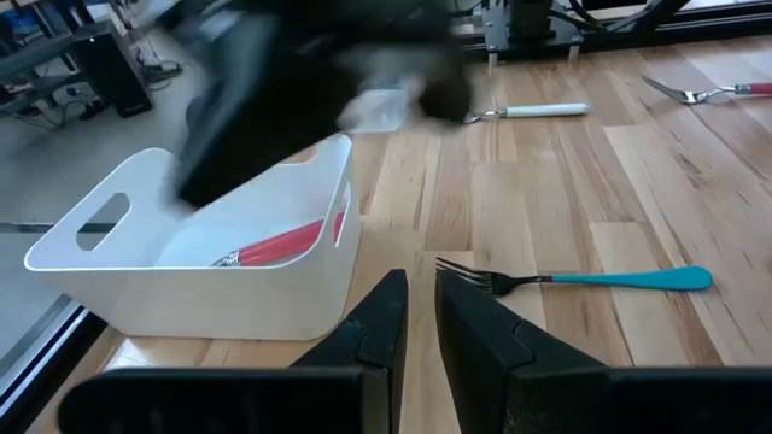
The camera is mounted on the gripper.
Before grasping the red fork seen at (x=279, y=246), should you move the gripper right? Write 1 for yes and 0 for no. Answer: 0
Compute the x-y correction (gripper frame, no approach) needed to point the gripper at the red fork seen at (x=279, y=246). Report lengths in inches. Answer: left: 4 in, down: 3 in
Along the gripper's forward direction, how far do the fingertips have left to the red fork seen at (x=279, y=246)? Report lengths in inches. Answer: 8 in
